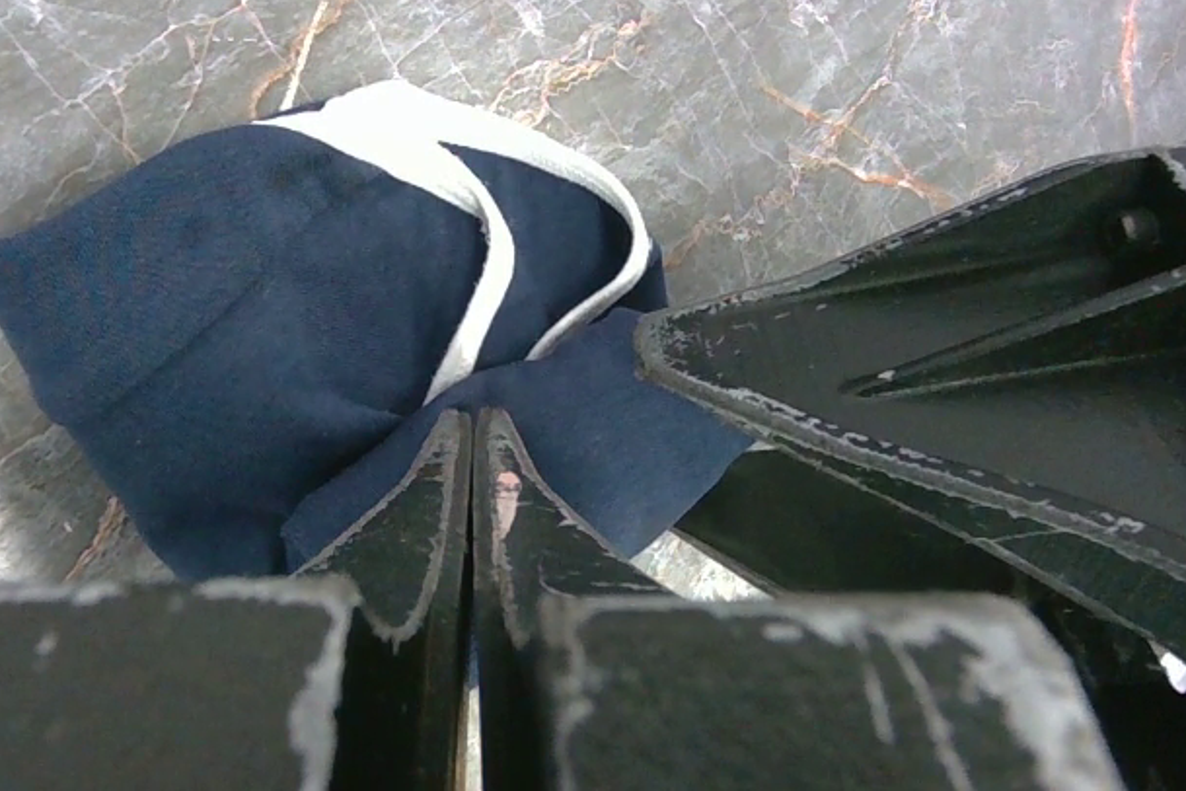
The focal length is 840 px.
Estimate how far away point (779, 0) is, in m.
0.21
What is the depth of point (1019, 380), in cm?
11.8
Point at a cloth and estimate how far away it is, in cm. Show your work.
Position in the image: (365, 246)
Edge pixels: (79, 443), (543, 138)
Size in the image = sqrt((543 - 79)^2 + (443 - 138)^2) = 555 px
Actual size ≈ 10.1 cm
Distance from the camera = focal length * actual size / size in the image = 840 * 10.1 / 555 = 15.3 cm
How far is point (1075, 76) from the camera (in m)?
0.27
